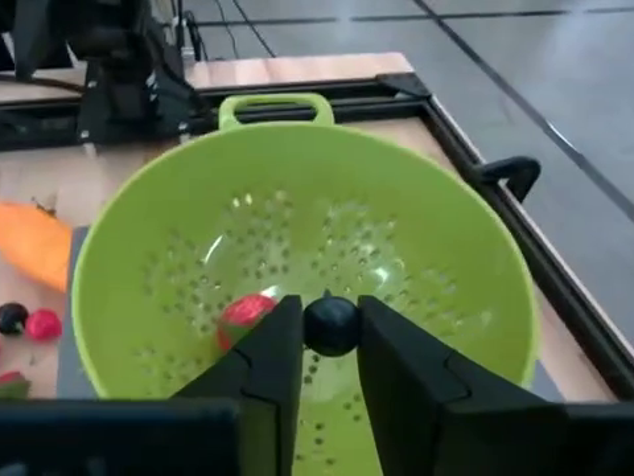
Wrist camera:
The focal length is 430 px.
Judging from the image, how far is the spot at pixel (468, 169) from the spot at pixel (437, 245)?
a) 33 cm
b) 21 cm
a)

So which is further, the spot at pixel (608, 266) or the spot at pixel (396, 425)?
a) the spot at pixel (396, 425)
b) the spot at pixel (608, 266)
b)

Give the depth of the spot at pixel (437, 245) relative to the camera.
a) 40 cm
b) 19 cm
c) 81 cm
b)

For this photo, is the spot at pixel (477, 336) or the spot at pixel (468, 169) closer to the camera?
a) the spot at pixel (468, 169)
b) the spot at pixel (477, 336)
b)

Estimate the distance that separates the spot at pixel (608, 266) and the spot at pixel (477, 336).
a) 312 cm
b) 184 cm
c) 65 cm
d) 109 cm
b)

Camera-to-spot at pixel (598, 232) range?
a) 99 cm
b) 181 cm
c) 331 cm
b)

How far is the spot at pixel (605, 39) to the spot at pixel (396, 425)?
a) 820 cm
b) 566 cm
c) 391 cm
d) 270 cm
c)

